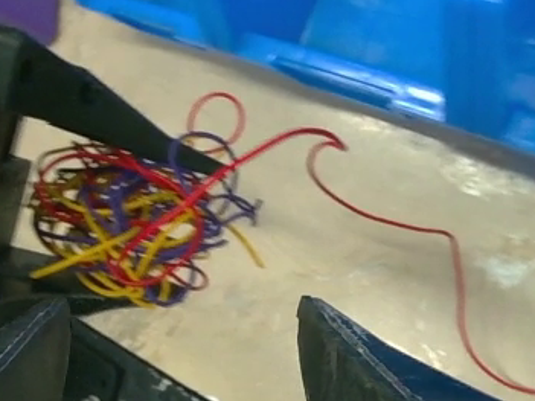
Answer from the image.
Lining my fingers up with the blue bin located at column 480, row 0 takes a sideways move of 102 millimeters right.
The approach depth from the fingertips to the blue bin is about 111 millimeters.
